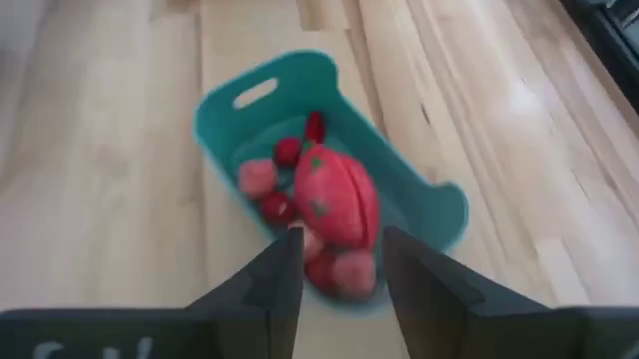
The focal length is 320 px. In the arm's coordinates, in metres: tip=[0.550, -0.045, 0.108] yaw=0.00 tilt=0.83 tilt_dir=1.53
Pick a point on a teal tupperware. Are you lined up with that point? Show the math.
Teal tupperware: at (419, 200)
Spot straight below the gripper: (330, 277)
Gap right in the picture ≈ 0.057 m
Gap up in the picture ≈ 0.048 m
Picture right, in the arm's axes = (cos(yaw), sin(yaw)) = (cos(0.00), sin(0.00)) = (1.000, 0.000)
Picture up, in the arm's axes = (-sin(yaw), cos(yaw)) = (0.000, 1.000)
Move = gap right * picture right + gap up * picture up = 0.057 * (1.000, 0.000) + 0.048 * (0.000, 1.000) = (0.057, 0.048) m
Goal = tip + move = (0.550, -0.045) + (0.057, 0.048) = (0.607, 0.003) m
Distance to move = sqrt(0.057^2 + 0.048^2) = 0.075 m
Lined up (within 0.02 m)? 0.075 >= 0.02, so no
